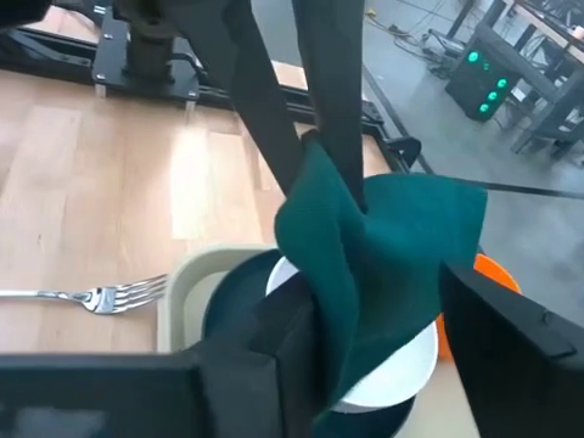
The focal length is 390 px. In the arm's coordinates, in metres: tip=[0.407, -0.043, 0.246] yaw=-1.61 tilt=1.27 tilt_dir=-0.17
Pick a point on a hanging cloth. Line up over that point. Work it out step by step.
Hanging cloth: pixel (382, 243)
Spot straight below the gripper: (383, 283)
Error right in the picture: about -0.006 m
Error up in the picture: about 0.002 m
Picture right, in the arm's axes = (cos(yaw), sin(yaw)) = (cos(-1.61), sin(-1.61)) = (-0.039, -0.999)
Picture up, in the arm's axes = (-sin(yaw), cos(yaw)) = (0.999, -0.039)
Move = error right * picture right + error up * picture up = -0.006 * (-0.039, -0.999) + 0.002 * (0.999, -0.039) = (0.002, 0.006) m
Target = tip + move = (0.407, -0.043) + (0.002, 0.006) = (0.409, -0.037) m
Distance to move = sqrt(0.002^2 + 0.006^2) = 0.006 m
Already lined up (within 0.02 m)? 0.006 < 0.02, so yes
